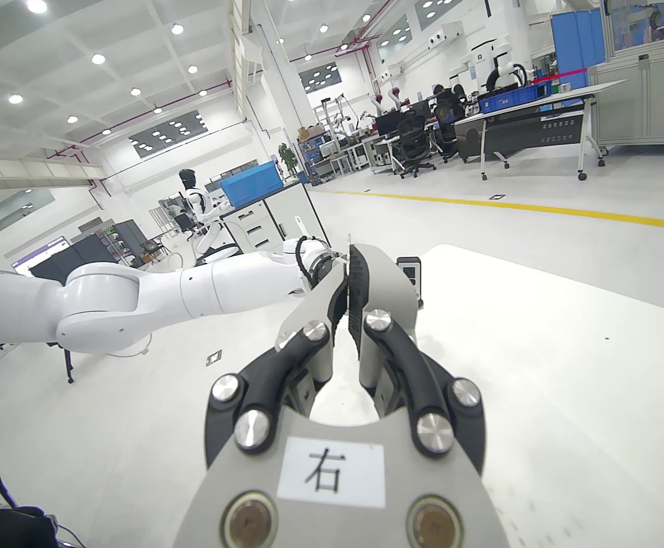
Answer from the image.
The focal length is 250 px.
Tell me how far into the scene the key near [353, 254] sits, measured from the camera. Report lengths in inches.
4.7 inches from the camera.
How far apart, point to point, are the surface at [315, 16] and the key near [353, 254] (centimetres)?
Roughly 692.7 centimetres.
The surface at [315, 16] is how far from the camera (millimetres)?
That's 4875 millimetres.
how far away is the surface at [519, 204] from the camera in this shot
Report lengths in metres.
I'd estimate 2.026 metres.
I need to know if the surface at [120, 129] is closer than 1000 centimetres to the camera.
yes
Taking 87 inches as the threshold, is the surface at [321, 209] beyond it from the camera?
yes
